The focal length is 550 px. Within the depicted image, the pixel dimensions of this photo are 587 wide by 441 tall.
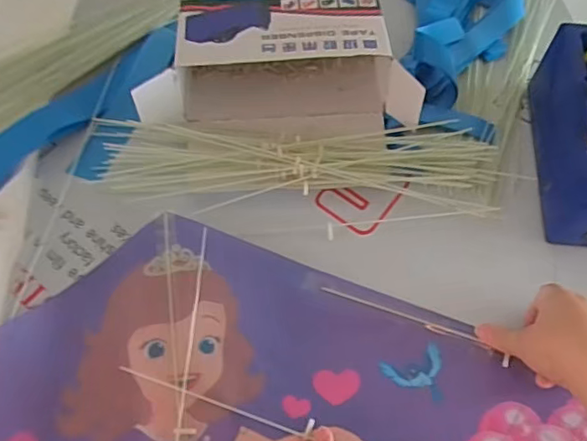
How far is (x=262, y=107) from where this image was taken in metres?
0.600

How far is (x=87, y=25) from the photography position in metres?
0.665

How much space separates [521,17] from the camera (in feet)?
2.143

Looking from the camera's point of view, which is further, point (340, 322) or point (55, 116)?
point (55, 116)

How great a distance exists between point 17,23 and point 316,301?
0.470 meters

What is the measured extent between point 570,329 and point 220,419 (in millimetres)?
277

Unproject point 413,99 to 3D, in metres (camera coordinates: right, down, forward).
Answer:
(0.118, -0.119, 0.536)

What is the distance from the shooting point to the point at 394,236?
534mm

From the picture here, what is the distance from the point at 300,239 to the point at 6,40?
406 millimetres

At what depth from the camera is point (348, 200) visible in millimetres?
551

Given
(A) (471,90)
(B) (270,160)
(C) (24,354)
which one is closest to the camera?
(C) (24,354)

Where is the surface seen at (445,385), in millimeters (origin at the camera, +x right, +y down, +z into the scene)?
(128, 139, 459)

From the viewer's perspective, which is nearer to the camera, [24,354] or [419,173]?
[24,354]

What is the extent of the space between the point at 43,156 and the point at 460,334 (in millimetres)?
442

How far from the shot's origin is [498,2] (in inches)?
25.60

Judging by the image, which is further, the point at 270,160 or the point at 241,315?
the point at 270,160

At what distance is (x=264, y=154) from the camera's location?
543mm

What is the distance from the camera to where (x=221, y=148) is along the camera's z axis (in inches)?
21.92

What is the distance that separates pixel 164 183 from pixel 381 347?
264 mm

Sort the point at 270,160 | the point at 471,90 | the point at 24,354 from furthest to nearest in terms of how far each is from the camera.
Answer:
the point at 471,90
the point at 270,160
the point at 24,354

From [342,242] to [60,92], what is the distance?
0.345 metres

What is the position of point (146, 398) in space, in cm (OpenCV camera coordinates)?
(-11.9, 14.5, 45.7)

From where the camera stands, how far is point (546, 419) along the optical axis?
0.442 meters
